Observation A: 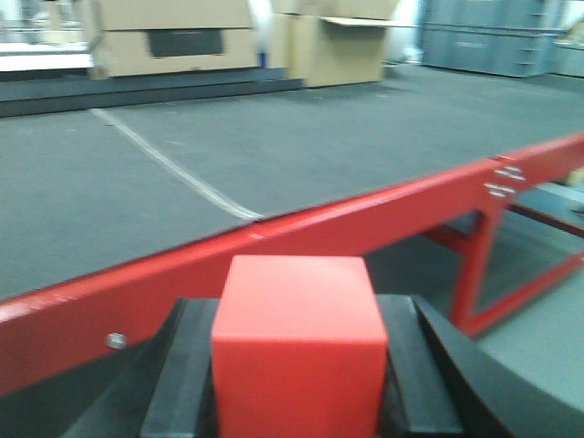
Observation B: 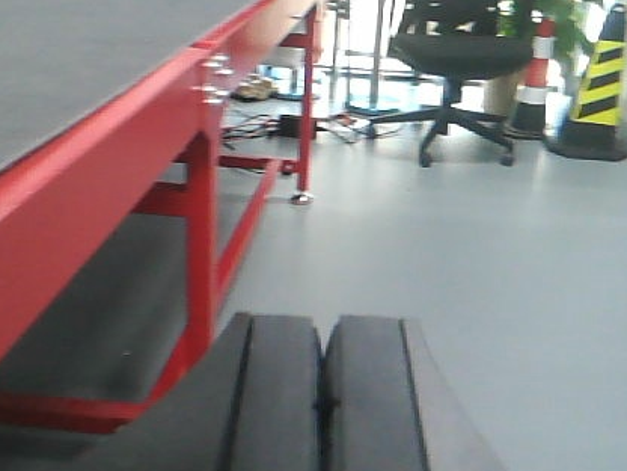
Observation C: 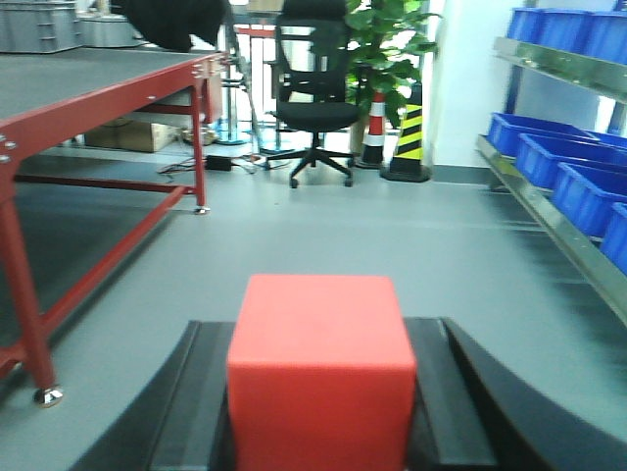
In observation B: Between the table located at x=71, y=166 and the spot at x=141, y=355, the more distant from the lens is the spot at x=141, y=355.
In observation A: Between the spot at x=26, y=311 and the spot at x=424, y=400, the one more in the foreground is the spot at x=424, y=400.
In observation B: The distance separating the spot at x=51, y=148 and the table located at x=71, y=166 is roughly 21 millimeters.
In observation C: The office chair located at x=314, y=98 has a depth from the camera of 3409 millimeters.
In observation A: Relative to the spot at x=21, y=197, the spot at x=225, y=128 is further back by 372 millimeters.
